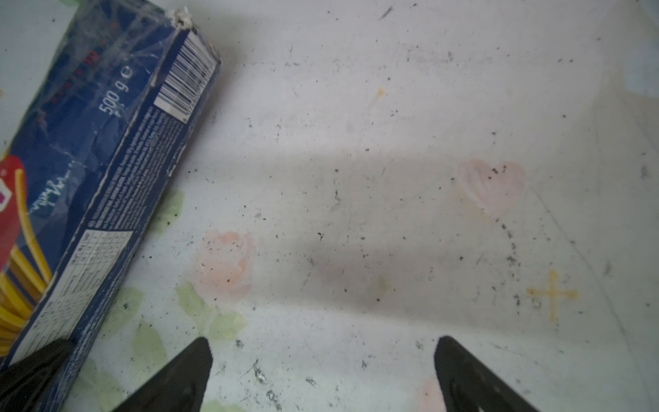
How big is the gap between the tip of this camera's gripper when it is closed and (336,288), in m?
0.053

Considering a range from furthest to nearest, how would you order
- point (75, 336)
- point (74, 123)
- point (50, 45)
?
point (50, 45), point (75, 336), point (74, 123)

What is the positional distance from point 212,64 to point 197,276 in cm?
12.9

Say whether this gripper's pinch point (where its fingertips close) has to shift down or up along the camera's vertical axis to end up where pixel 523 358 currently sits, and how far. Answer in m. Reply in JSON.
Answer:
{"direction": "down", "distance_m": 0.025}

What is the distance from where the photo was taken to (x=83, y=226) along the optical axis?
123 millimetres

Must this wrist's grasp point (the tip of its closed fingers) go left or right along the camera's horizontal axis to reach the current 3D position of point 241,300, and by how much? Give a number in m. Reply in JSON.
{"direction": "left", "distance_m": 0.053}

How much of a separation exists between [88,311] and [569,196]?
297 millimetres

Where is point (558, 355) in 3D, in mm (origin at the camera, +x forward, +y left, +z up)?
(130, -133, -72)

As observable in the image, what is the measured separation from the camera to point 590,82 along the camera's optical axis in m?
0.135

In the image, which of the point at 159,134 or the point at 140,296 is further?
the point at 140,296

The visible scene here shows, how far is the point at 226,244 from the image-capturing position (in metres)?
0.155

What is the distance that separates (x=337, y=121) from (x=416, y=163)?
0.186ft

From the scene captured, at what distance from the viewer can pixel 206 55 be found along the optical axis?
5.42 inches

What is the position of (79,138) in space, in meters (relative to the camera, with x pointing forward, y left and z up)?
(0.121, 0.128, 0.039)

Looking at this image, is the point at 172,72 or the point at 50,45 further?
the point at 50,45

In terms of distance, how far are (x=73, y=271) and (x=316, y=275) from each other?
0.137 m

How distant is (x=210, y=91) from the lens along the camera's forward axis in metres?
0.149

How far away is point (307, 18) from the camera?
15.7 cm

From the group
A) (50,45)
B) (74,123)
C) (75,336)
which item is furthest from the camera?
(50,45)

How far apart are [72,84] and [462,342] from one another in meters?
0.254

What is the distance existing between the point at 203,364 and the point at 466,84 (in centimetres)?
19.4

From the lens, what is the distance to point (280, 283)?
150 millimetres

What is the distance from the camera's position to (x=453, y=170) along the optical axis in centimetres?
14.1

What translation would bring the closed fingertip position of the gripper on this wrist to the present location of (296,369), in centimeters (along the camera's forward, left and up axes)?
(5.2, 1.6, -3.9)

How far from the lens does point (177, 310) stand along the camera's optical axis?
6.17 inches

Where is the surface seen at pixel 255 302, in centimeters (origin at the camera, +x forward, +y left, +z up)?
(15.1, 4.4, -5.2)

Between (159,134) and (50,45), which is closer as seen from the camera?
(159,134)
